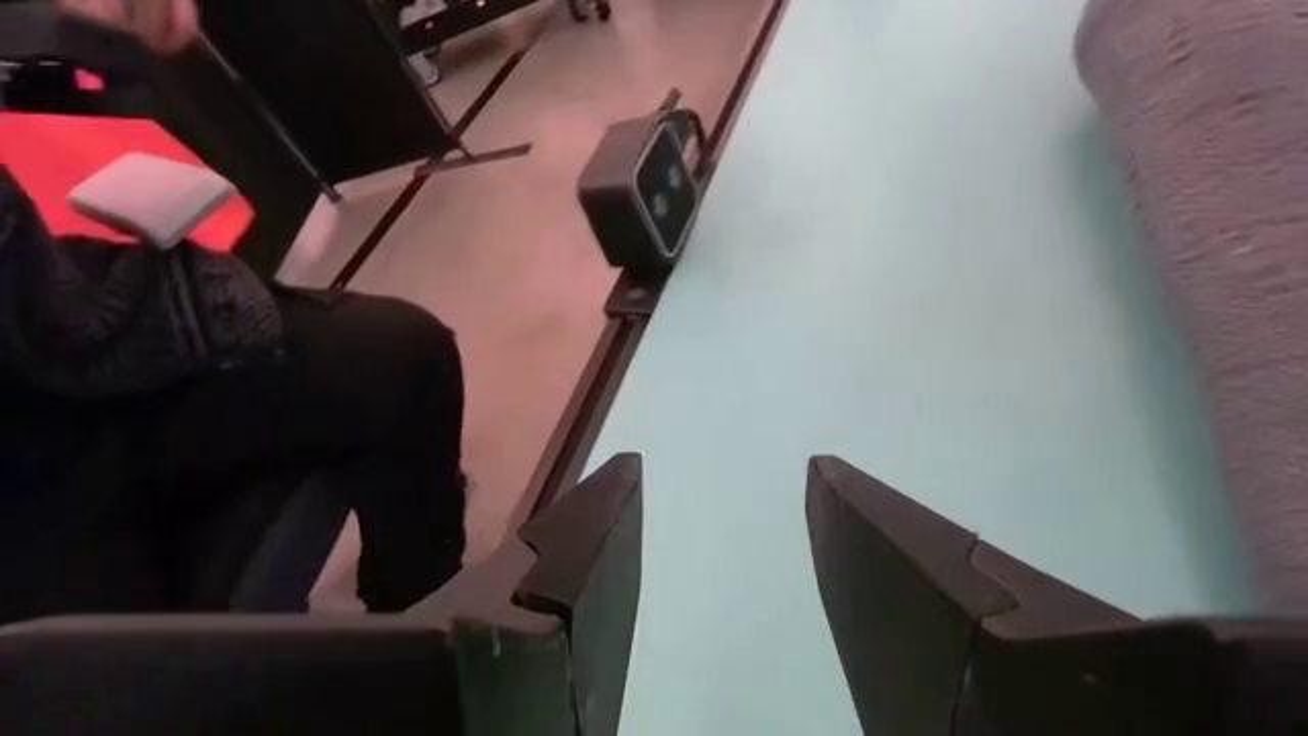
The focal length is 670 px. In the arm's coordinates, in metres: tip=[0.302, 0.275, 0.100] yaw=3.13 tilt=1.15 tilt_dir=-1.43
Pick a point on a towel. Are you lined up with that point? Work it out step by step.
Towel: at (1227, 244)
Going straight down, the gripper lands at: (810, 675)
Error right in the image: about 0.131 m
Error up in the image: about 0.084 m
Image right, in the arm's axes = (cos(yaw), sin(yaw)) = (cos(3.13), sin(3.13)) = (-1.000, 0.012)
Image up, in the arm's axes = (-sin(yaw), cos(yaw)) = (-0.012, -1.000)
Move = error right * image right + error up * image up = 0.131 * (-1.000, 0.012) + 0.084 * (-0.012, -1.000) = (-0.132, -0.082) m
Goal = tip + move = (0.302, 0.275) + (-0.132, -0.082) = (0.170, 0.193) m
Distance to move = sqrt((-0.132)^2 + (-0.082)^2) = 0.155 m
Lined up (within 0.02 m)? 0.155 >= 0.02, so no
